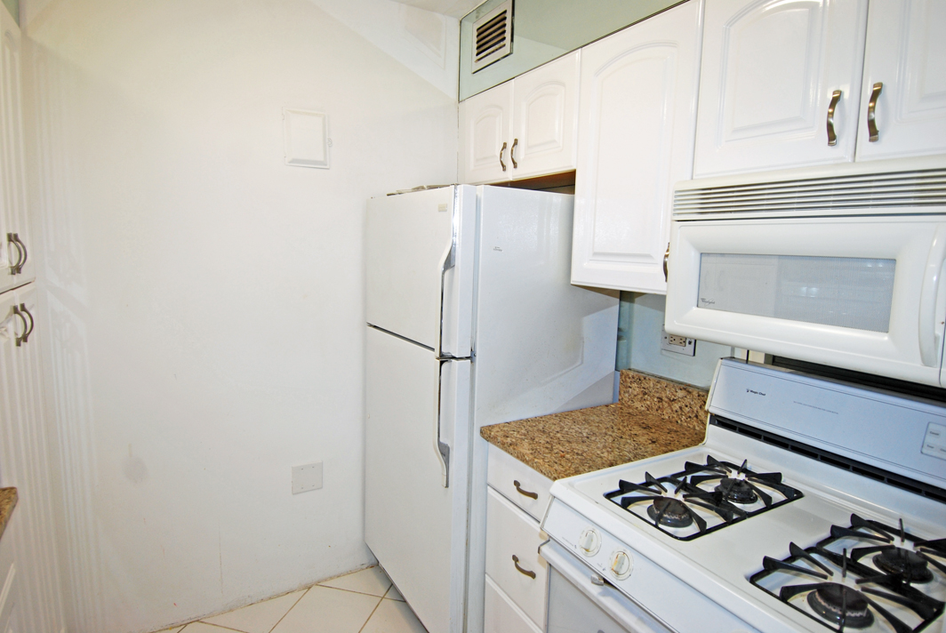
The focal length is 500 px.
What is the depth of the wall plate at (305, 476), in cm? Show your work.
Edge pixels: (321, 462), (292, 493)
Real size ≈ 18.5 cm
Size in pixels = √((321 − 292)² + (493 − 462)²) = 42 px
Depth = focal length × real size ÷ size in pixels = 500 × 18.5 ÷ 42 = 220.2 cm
